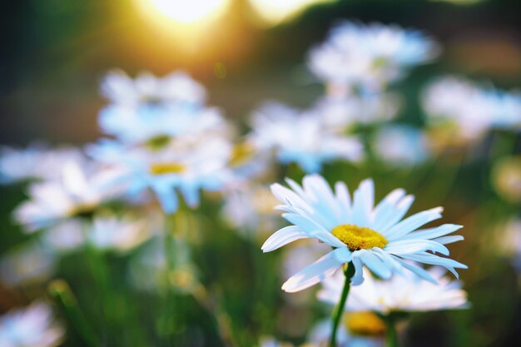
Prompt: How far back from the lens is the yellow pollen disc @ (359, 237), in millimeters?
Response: 259 millimeters

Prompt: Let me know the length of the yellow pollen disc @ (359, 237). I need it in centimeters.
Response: 1.8 centimeters

